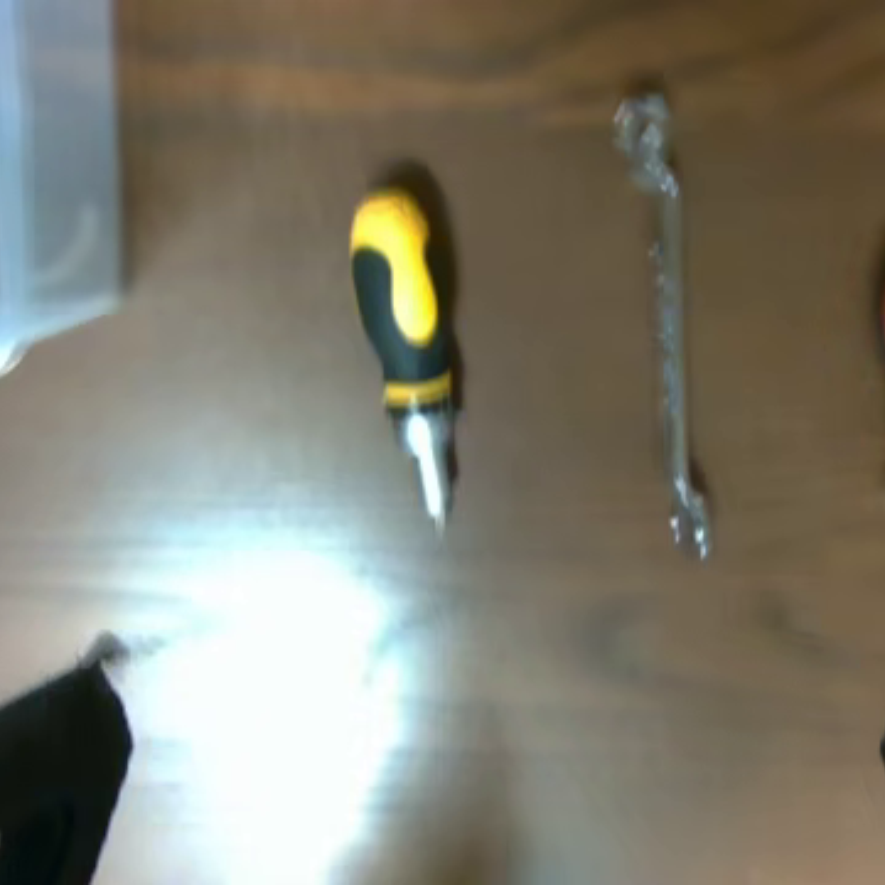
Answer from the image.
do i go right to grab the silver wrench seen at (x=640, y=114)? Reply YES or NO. YES
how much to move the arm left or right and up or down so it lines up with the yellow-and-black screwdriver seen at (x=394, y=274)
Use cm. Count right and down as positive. (-3.5, -1.2)
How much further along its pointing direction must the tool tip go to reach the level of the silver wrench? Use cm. 23.3
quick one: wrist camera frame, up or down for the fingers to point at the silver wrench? up
